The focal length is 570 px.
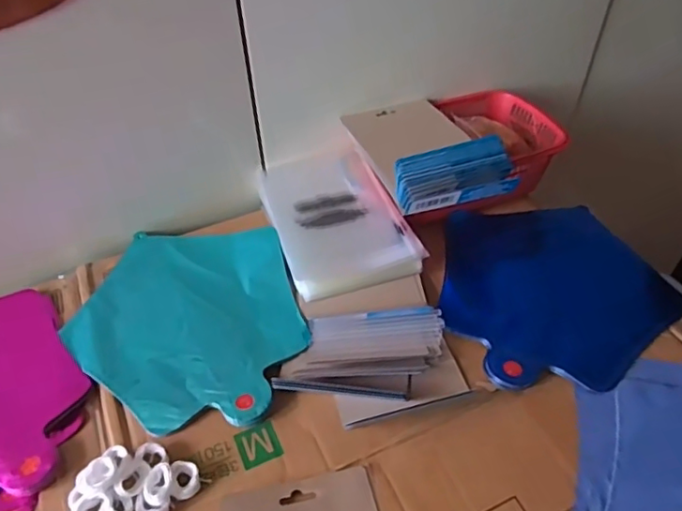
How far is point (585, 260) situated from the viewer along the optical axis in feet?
2.124

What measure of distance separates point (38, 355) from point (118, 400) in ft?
0.333

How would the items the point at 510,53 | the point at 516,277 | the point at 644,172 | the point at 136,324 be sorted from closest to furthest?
1. the point at 136,324
2. the point at 516,277
3. the point at 510,53
4. the point at 644,172

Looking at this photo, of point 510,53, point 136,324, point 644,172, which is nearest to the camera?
point 136,324

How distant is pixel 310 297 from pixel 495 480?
23.5 cm

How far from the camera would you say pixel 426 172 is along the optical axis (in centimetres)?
54.9

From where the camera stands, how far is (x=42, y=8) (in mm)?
455

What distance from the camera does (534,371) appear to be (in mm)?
510

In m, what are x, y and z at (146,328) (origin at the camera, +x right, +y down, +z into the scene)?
(-0.191, 0.072, 0.557)

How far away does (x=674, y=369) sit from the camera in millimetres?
518

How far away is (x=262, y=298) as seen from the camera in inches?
22.65

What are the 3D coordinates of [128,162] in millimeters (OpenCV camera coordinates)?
(-251, -110, 670)

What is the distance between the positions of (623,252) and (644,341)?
0.123 metres

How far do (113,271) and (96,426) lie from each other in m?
0.185

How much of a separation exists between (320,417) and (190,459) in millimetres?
111

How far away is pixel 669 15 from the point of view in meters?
1.173

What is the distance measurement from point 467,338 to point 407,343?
0.203 ft

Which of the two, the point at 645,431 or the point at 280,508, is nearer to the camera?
the point at 280,508

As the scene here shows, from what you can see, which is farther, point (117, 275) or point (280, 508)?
point (117, 275)

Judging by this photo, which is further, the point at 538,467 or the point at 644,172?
the point at 644,172

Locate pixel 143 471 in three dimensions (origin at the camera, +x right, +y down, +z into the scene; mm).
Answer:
(-155, 169, 443)

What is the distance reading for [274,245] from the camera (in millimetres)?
615

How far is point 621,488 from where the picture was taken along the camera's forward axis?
442 mm
